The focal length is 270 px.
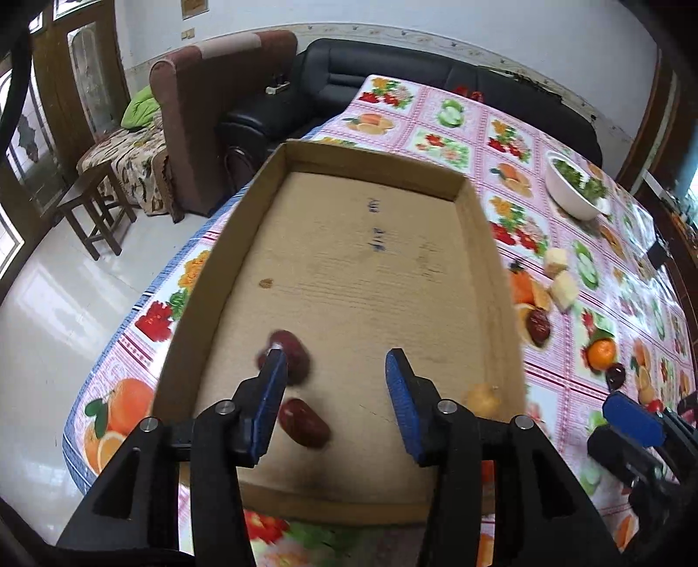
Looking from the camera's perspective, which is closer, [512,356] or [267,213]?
[512,356]

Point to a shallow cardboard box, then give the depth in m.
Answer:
(349,183), 0.275 m

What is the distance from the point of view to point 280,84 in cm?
119.2

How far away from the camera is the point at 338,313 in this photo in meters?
0.186

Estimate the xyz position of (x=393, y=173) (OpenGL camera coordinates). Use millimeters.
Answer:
(62, 121, -268)

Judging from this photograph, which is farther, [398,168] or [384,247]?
[398,168]

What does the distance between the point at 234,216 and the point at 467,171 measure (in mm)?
314

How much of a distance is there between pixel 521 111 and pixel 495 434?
156.8 centimetres

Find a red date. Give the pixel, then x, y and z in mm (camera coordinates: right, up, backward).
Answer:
(303, 423), at (-17, -73, -129)

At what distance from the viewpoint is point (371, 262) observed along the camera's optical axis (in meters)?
0.214

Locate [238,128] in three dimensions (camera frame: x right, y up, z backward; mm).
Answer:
(-449, 726, -1030)

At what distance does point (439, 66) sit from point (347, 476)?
5.210 feet

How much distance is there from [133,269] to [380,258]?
1476mm

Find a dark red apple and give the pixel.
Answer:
(290, 356)

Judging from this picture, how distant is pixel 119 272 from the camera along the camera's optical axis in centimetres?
114.5

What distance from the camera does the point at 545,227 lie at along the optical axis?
0.896ft

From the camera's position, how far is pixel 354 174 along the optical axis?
276mm

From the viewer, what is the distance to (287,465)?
12.8 cm

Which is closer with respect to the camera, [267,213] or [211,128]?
[267,213]

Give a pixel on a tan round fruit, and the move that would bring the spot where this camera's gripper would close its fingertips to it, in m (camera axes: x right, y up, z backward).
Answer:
[482,399], offset (0.090, -0.035, -0.006)

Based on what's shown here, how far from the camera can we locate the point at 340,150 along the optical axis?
0.841ft
